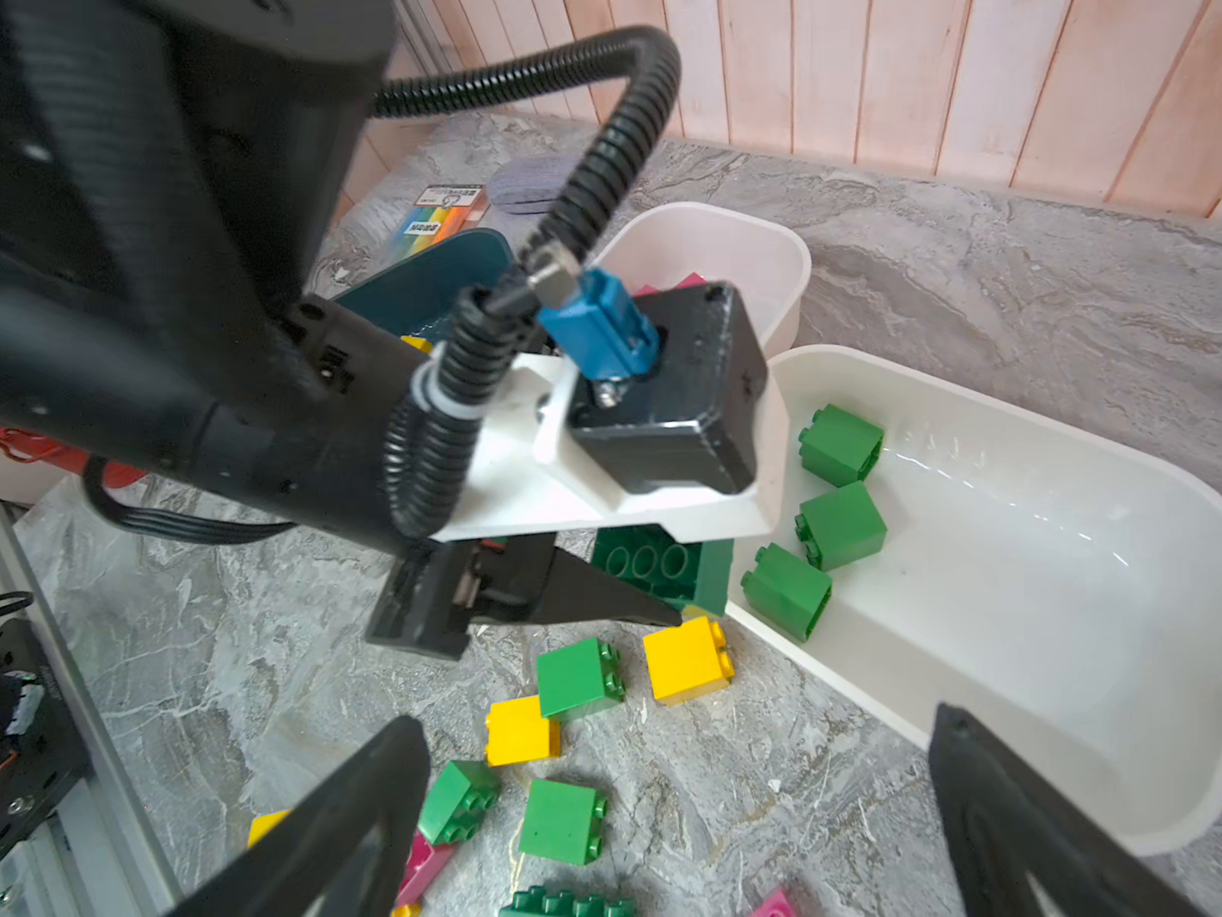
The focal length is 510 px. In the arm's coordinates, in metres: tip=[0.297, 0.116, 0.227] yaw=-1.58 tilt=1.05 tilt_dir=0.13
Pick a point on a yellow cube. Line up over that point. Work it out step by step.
Yellow cube: at (688, 663)
Going straight down, the gripper lands at: (761, 774)
Offset right in the picture ~ -0.032 m
Offset up in the picture ~ 0.049 m
Picture right, in the arm's axes = (cos(yaw), sin(yaw)) = (cos(-1.58), sin(-1.58)) = (-0.009, -1.000)
Picture up, in the arm's axes = (-sin(yaw), cos(yaw)) = (1.000, -0.009)
Move = offset right * picture right + offset up * picture up = -0.032 * (-0.009, -1.000) + 0.049 * (1.000, -0.009) = (0.049, 0.032) m
New position = tip + move = (0.297, 0.116) + (0.049, 0.032) = (0.346, 0.148) m
Length of the move = sqrt(0.049**2 + 0.032**2) = 0.059 m
Already lined up (within 0.02 m)? 0.059 >= 0.02, so no
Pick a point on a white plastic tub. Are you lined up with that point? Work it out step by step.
White plastic tub: at (1060, 600)
Going straight down, the gripper lands at: (761, 774)
Offset right in the picture ~ 0.167 m
Offset up in the picture ~ 0.073 m
Picture right, in the arm's axes = (cos(yaw), sin(yaw)) = (cos(-1.58), sin(-1.58)) = (-0.009, -1.000)
Picture up, in the arm's axes = (-sin(yaw), cos(yaw)) = (1.000, -0.009)
Move = offset right * picture right + offset up * picture up = 0.167 * (-0.009, -1.000) + 0.073 * (1.000, -0.009) = (0.071, -0.168) m
New position = tip + move = (0.297, 0.116) + (0.071, -0.168) = (0.368, -0.052) m
Length of the move = sqrt(0.071**2 + (-0.168)**2) = 0.182 m
Lined up (within 0.02 m)? 0.182 >= 0.02, so no
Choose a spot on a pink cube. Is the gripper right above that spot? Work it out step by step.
Pink cube: at (428, 857)
Going straight down, the gripper lands at: (761, 774)
Offset right in the picture ~ -0.178 m
Offset up in the picture ~ -0.034 m
Picture right, in the arm's axes = (cos(yaw), sin(yaw)) = (cos(-1.58), sin(-1.58)) = (-0.009, -1.000)
Picture up, in the arm's axes = (-sin(yaw), cos(yaw)) = (1.000, -0.009)
Move = offset right * picture right + offset up * picture up = -0.178 * (-0.009, -1.000) + (-0.034) * (1.000, -0.009) = (-0.032, 0.178) m
New position = tip + move = (0.297, 0.116) + (-0.032, 0.178) = (0.265, 0.294) m
Length of the move = sqrt((-0.032)**2 + 0.178**2) = 0.181 m
Lined up (within 0.02 m)? 0.181 >= 0.02, so no
